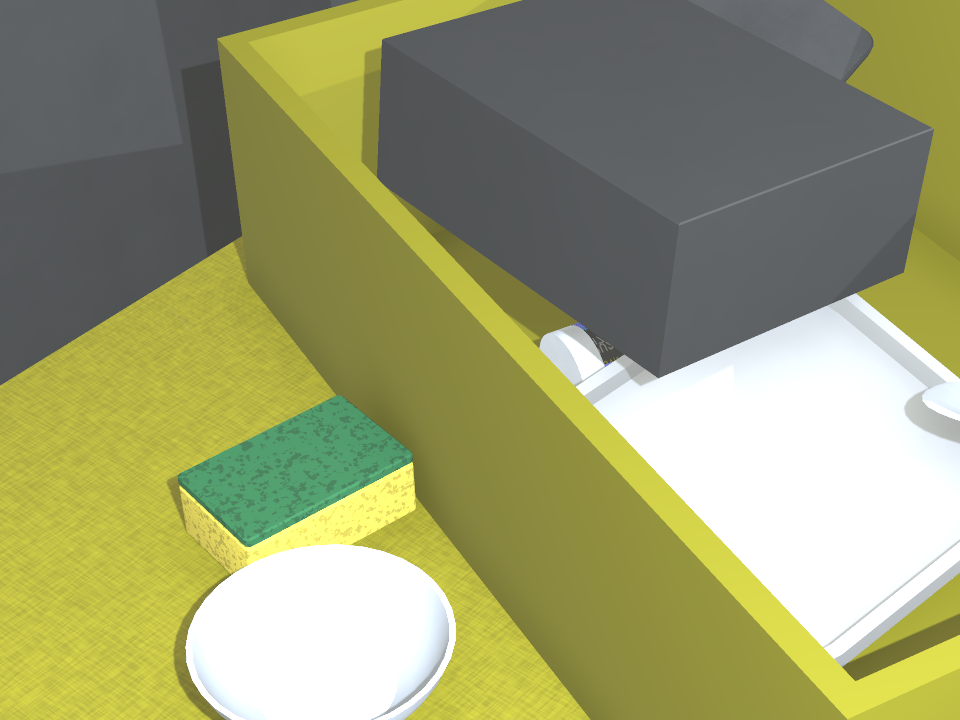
Measure the straight-line distance from the bowl at (321, 637) to the box at (650, 168).
(1) 28.3 centimeters
(2) 15.5 centimeters
=> (1) 28.3 centimeters
How far from the camera would you say the sponge at (299, 486) is?
(1) 21.2 centimeters
(2) 102.5 centimeters
(3) 46.7 centimeters
=> (2) 102.5 centimeters
What's the 3D distance the spot at (618, 410) to the sponge at (299, 486)?
(1) 17.1 centimeters
(2) 12.0 centimeters
=> (1) 17.1 centimeters
Ranking the bowl at (321, 637) and the spot at (886, 303) by distance from the camera, which comes out farther?
(1) the spot at (886, 303)
(2) the bowl at (321, 637)
=> (1) the spot at (886, 303)
Estimate depth: the box at (650, 168).
(1) 98.8 centimeters
(2) 54.5 centimeters
=> (1) 98.8 centimeters
Estimate how far from the lens the spot at (602, 246) is.
(1) 299.0 centimeters
(2) 518.2 centimeters
(3) 99.6 centimeters
(4) 172.6 centimeters
=> (3) 99.6 centimeters
So how far away from us is the spot at (341, 380) in this picture?
(1) 55.2 centimeters
(2) 113.2 centimeters
=> (2) 113.2 centimeters
Which is nearer to us in this shot, the spot at (216, 189) or the spot at (618, 410)?
(1) the spot at (216, 189)
(2) the spot at (618, 410)
=> (2) the spot at (618, 410)
